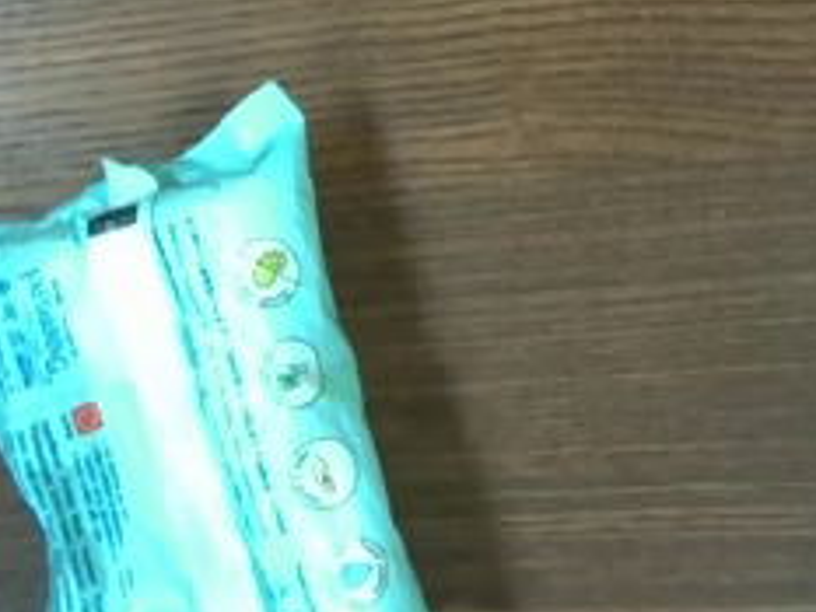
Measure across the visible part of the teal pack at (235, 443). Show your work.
Real size ≈ 6.5 cm
Edge pixels: (31, 508), (362, 404)
Size in pixels = √((362 - 31)² + (508 - 404)²) = 347 px
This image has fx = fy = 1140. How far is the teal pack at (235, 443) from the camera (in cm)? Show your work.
Distance from the camera = focal length × real size / size in pixels = 1140 × 6.5 / 347 = 21.4 cm
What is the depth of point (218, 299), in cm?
20.6
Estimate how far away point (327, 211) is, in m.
0.235
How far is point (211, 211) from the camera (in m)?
0.206
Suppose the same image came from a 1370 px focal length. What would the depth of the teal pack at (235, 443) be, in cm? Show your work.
Distance from the camera = focal length × real size / size in pixels = 1370 × 6.5 / 347 = 25.7 cm
